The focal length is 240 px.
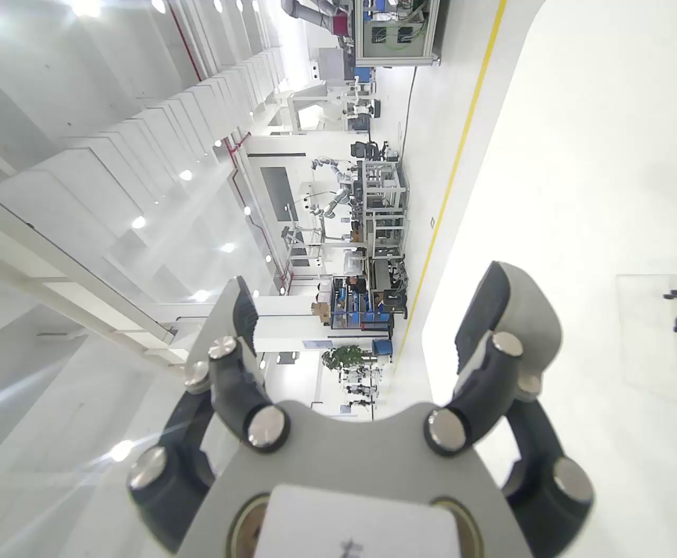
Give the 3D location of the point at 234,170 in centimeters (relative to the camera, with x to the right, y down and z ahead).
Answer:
(-460.7, -334.7, 871.8)

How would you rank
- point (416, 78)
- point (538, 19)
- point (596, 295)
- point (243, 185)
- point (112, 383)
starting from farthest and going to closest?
point (243, 185)
point (112, 383)
point (416, 78)
point (538, 19)
point (596, 295)

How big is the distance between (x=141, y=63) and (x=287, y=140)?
3.980m

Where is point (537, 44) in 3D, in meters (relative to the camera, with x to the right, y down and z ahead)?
(0.257, -0.312, 0.340)

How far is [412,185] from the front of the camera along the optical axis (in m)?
3.928

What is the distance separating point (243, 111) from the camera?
25.577ft

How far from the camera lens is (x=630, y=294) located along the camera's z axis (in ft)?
0.738

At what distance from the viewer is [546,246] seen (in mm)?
327

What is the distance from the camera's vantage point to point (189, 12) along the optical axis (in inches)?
226.98

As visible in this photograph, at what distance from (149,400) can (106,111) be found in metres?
6.493

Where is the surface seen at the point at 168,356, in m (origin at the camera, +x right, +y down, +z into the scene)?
(-4.762, 2.389, 5.903)

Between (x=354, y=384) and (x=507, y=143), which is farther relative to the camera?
(x=354, y=384)

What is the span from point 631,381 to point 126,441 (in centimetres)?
814.2

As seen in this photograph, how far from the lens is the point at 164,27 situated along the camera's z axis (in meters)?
5.535

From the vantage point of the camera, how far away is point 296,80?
8.349 meters

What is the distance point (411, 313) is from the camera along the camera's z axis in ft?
13.317

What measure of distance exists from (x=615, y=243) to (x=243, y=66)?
1017.0 centimetres

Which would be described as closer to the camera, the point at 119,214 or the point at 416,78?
the point at 416,78

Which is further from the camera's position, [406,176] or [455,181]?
[406,176]

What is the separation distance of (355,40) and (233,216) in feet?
25.750

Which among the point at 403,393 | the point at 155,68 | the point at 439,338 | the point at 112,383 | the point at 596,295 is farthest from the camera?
the point at 155,68

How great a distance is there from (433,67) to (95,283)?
6.298m

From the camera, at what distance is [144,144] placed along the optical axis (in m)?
5.363
